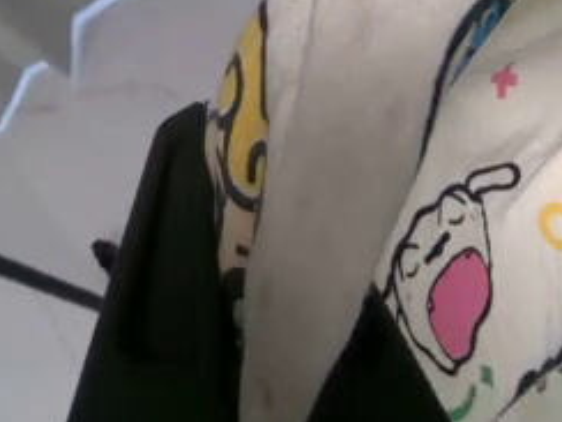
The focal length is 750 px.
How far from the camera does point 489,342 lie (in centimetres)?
15.7

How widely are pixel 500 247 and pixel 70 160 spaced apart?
4.373 ft

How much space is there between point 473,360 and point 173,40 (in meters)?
1.330

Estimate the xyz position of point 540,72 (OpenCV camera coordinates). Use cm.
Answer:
(5.3, -2.9, 16.5)

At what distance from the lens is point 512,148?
161 millimetres

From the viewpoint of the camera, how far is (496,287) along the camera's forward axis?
158 mm

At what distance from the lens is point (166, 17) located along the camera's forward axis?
4.712 ft

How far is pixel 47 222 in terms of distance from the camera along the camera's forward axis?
1.376 meters

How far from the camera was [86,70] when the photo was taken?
146.8 cm

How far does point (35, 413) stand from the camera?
4.100 ft

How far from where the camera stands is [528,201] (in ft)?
0.535

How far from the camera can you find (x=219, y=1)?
1.407 m

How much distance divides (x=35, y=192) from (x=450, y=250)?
4.459 ft

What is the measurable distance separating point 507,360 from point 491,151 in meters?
0.042

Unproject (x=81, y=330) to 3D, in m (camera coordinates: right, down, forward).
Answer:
(-0.343, 0.207, 1.269)

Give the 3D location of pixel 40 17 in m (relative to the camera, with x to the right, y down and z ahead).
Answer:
(-0.475, -0.382, 1.411)
